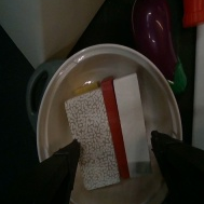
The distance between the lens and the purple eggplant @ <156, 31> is 5.3 inches.
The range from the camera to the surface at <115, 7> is 6.5 inches.
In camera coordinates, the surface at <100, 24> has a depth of 6.6 inches.
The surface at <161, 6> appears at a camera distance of 5.3 inches.
